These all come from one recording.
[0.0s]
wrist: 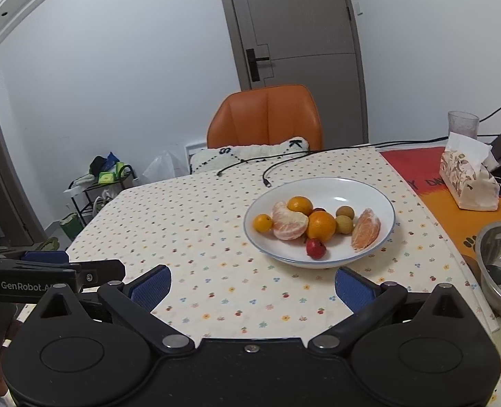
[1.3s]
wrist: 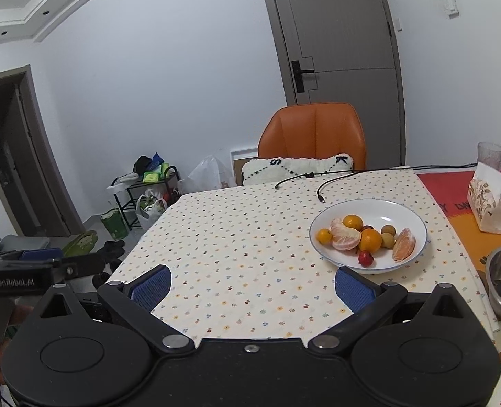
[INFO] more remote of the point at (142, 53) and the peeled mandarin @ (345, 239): The point at (142, 53).
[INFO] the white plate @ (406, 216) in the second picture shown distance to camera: 411 mm.
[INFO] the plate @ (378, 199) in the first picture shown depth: 339 mm.
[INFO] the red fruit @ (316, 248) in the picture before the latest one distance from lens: 296 mm.
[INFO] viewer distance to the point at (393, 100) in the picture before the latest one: 1219 mm.
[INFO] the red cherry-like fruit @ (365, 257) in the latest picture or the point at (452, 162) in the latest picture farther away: The point at (452, 162) in the latest picture.
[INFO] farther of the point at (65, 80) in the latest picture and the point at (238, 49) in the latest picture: The point at (65, 80) in the latest picture.
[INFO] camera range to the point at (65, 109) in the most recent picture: 2038 mm.
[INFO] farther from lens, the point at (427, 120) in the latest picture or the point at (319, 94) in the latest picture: The point at (319, 94) in the latest picture.
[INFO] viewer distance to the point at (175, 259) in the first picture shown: 369 mm.
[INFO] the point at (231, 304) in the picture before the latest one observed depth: 276 mm.
